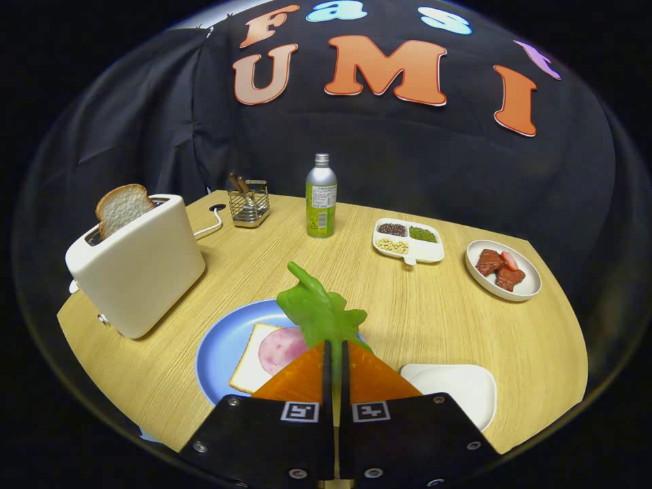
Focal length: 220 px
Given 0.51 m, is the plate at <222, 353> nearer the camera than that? Yes
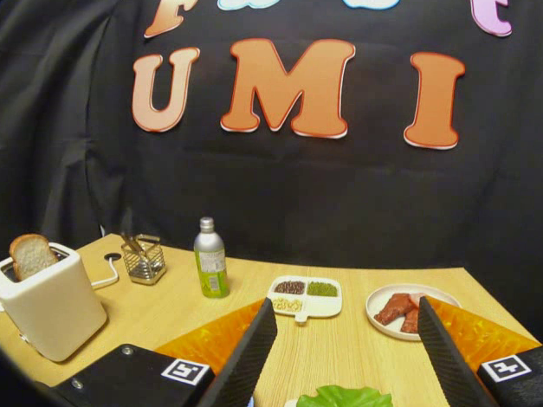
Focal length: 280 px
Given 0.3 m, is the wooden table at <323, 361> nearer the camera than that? No
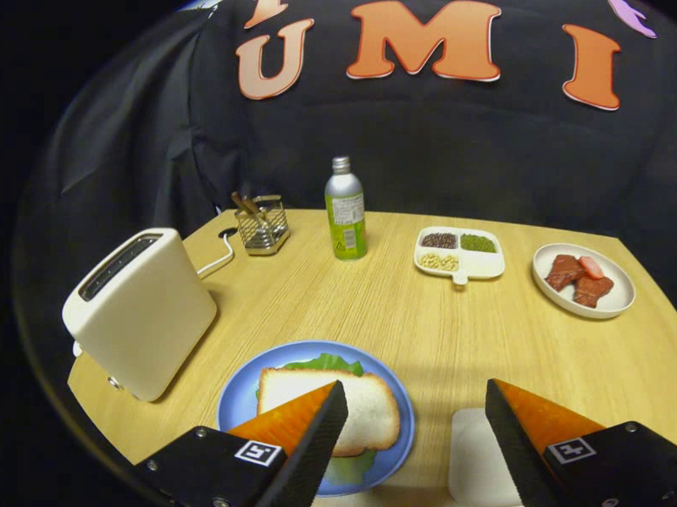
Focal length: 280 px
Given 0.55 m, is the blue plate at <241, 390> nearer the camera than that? Yes
